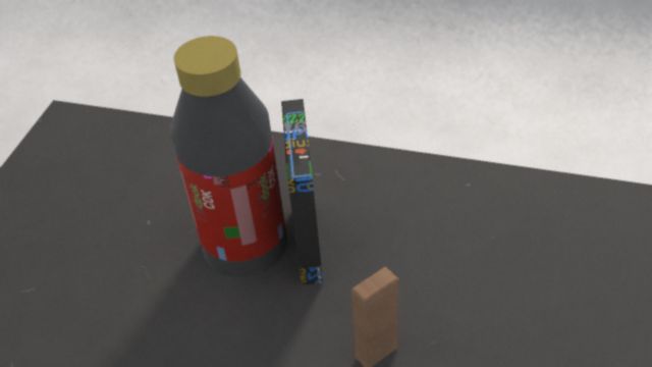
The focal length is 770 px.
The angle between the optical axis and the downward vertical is 44°.
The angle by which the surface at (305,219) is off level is 90°.
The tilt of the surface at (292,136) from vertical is 90°.
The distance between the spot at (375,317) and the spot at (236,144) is 10.7 centimetres.
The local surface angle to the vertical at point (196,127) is 24°.
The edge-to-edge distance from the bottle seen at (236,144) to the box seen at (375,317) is 7.7 centimetres.
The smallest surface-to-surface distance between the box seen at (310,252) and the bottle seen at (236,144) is 0.6 centimetres.
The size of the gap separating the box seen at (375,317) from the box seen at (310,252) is 4.9 centimetres.
